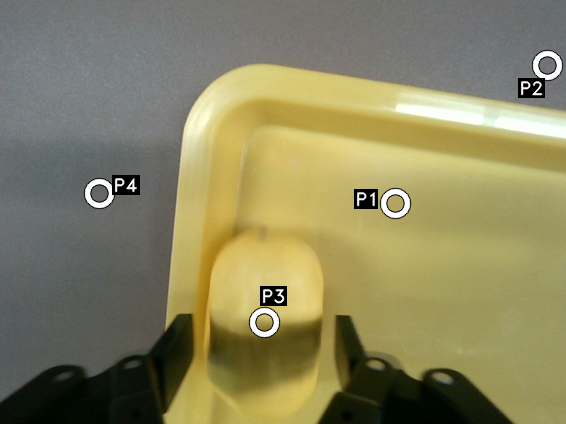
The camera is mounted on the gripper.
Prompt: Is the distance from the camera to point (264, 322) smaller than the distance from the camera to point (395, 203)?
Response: Yes

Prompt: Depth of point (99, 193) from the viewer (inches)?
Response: 7.7in

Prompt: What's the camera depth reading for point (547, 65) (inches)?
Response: 6.8in

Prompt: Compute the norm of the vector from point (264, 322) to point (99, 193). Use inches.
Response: 4.8in

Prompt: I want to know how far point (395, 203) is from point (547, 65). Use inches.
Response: 4.0in

